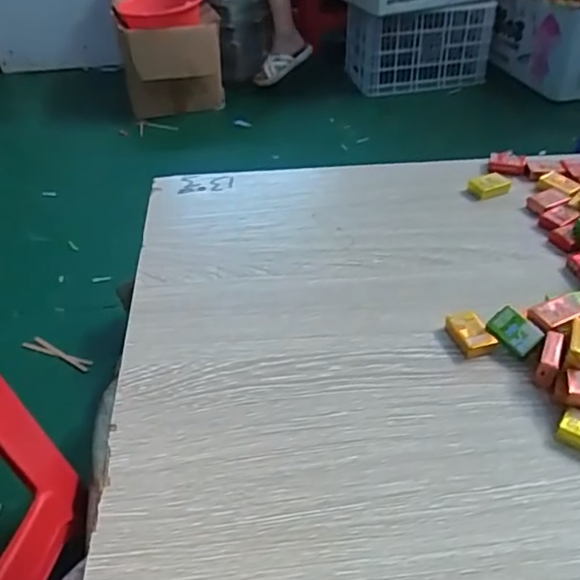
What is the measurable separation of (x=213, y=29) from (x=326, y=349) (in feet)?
6.11

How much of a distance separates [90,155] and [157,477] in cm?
190.6

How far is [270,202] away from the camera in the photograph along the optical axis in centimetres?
44.2

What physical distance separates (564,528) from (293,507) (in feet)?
0.36

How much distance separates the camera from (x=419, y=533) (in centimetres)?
24.2

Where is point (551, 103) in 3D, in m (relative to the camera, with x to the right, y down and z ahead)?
(0.883, -0.632, 2.019)

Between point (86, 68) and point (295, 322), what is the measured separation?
257.6 centimetres

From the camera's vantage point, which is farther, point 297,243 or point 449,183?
point 449,183

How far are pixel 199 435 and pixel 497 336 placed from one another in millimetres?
162

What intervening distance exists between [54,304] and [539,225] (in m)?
1.25

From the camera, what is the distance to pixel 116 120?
2.17 metres

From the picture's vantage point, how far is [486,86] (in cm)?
212.2

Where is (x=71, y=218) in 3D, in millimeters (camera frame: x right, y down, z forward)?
(-625, -204, 1706)

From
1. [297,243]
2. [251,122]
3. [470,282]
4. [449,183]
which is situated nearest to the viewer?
[470,282]

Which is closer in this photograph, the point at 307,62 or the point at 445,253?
the point at 445,253

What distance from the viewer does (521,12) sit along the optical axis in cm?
194.1

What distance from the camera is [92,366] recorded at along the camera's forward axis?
123.6 centimetres

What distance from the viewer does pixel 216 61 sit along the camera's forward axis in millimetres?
2007

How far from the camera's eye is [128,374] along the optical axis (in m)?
0.32

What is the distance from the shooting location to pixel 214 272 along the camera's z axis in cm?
37.8

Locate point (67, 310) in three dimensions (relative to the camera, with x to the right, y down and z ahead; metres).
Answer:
(-0.518, 0.048, 1.389)

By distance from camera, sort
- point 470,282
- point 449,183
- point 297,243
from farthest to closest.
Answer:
point 449,183, point 297,243, point 470,282
